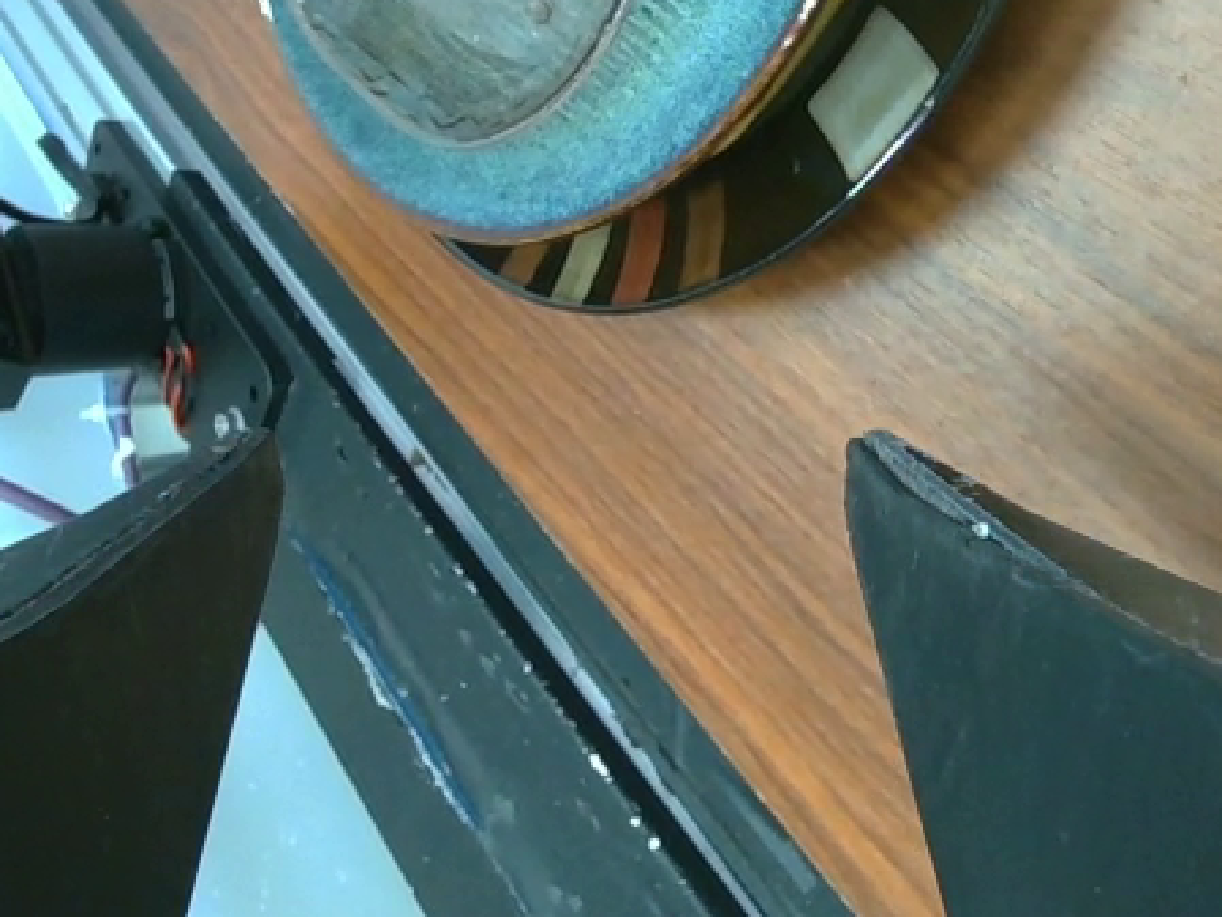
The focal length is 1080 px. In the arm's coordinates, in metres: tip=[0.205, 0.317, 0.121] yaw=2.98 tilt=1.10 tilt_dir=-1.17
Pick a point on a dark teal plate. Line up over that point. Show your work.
Dark teal plate: at (915, 20)
Spot straight below the gripper: (939, 402)
Offset right in the picture ~ 0.008 m (as if seen from straight overhead; perspective puts the point's pixel left of the landing spot)
Offset up in the picture ~ 0.073 m
Picture right, in the arm's axes = (cos(yaw), sin(yaw)) = (cos(2.98), sin(2.98)) = (-0.987, 0.161)
Picture up, in the arm's axes = (-sin(yaw), cos(yaw)) = (-0.161, -0.987)
Move = offset right * picture right + offset up * picture up = 0.008 * (-0.987, 0.161) + 0.073 * (-0.161, -0.987) = (-0.020, -0.071) m
New position = tip + move = (0.205, 0.317) + (-0.020, -0.071) = (0.185, 0.246) m
Length of the move = sqrt((-0.020)**2 + (-0.071)**2) = 0.074 m
Lined up before the move (within 0.02 m)? 0.074 >= 0.02, so no
